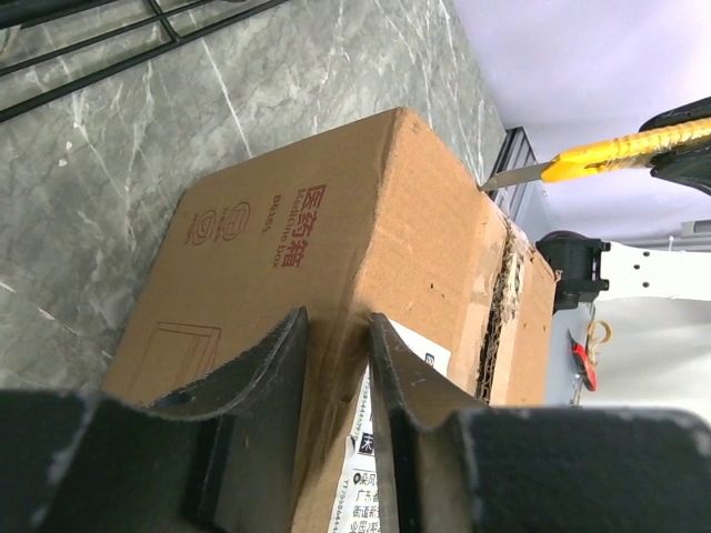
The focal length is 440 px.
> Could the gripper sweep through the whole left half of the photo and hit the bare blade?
no
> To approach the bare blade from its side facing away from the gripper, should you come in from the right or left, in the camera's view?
right
